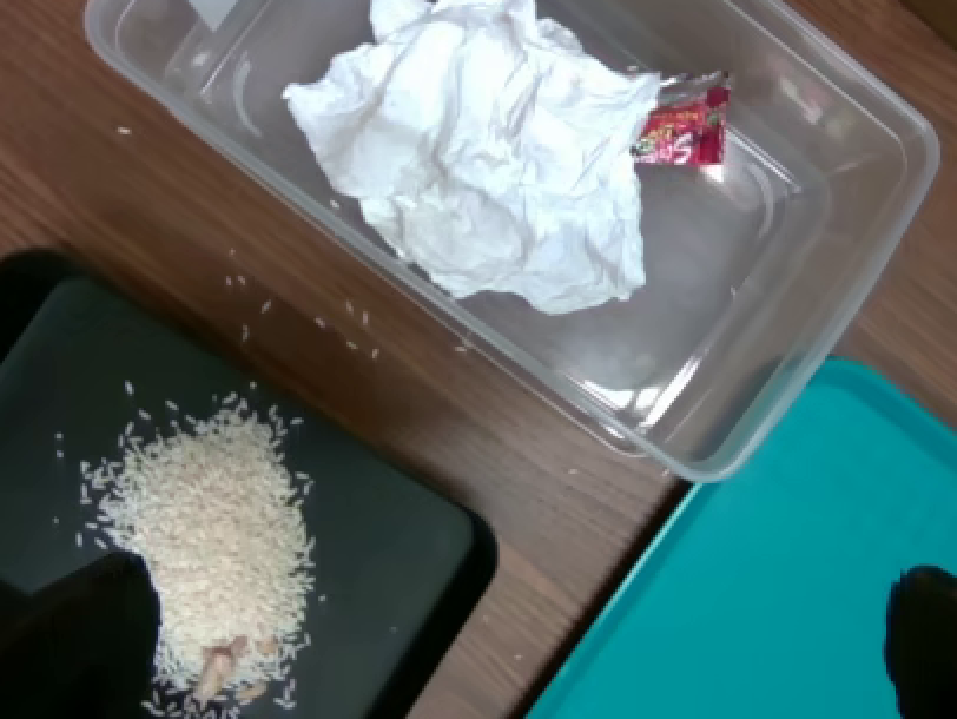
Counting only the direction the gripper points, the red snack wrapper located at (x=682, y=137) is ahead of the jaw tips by 13.1 in.
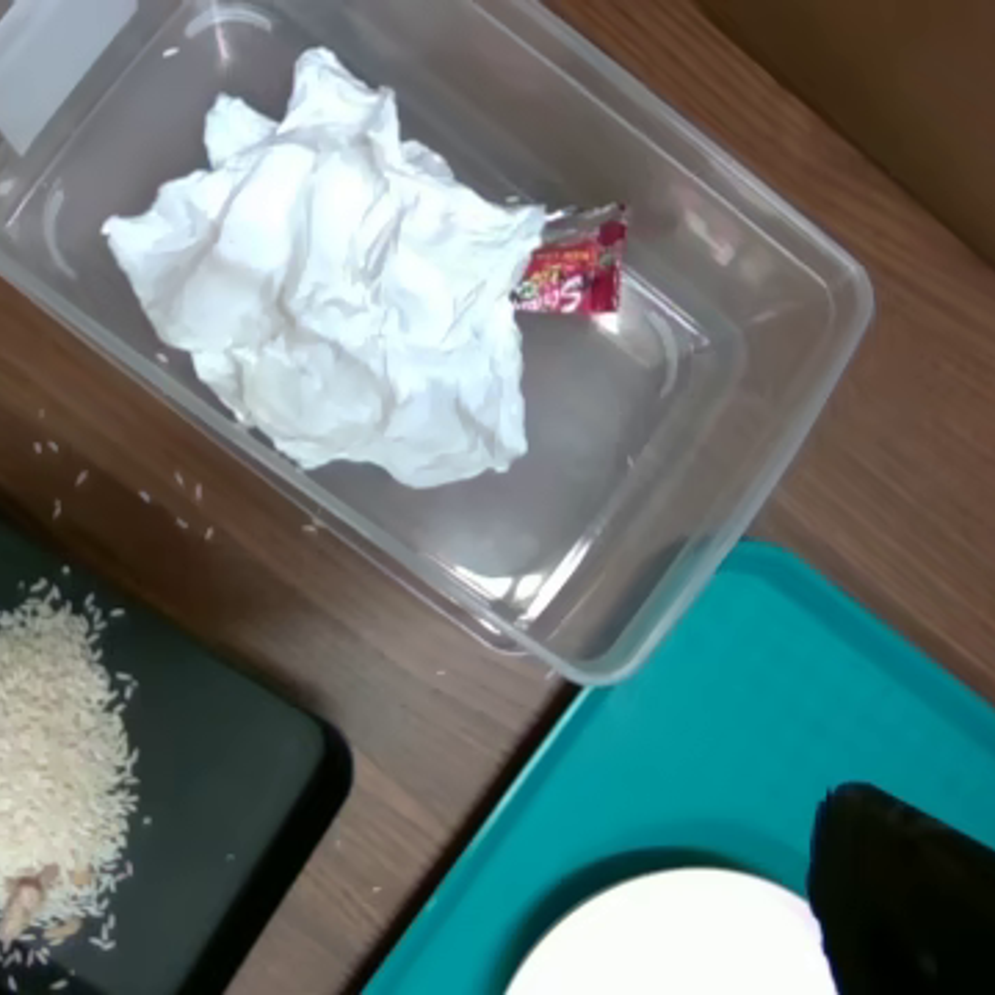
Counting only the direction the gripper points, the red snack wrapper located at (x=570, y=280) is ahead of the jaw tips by 12.9 in.
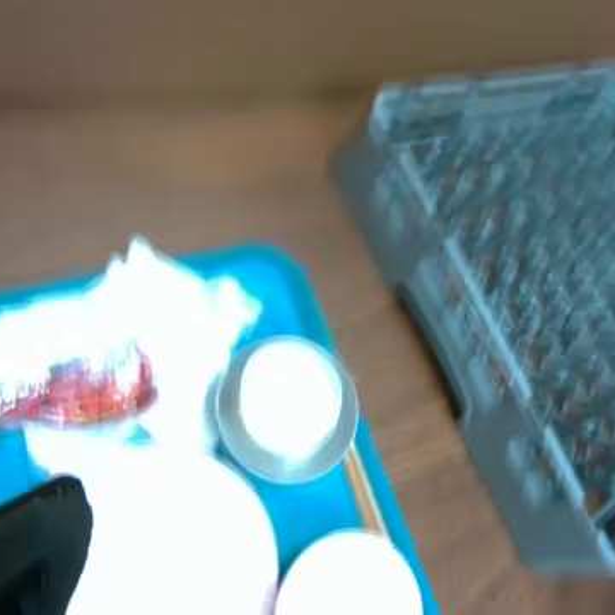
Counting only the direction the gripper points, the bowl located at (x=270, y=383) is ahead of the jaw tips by 10.6 in.
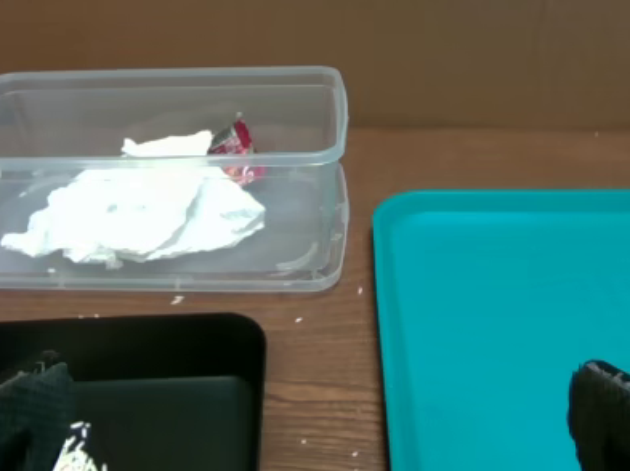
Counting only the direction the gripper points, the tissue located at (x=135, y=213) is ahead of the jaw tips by 10.6 in.
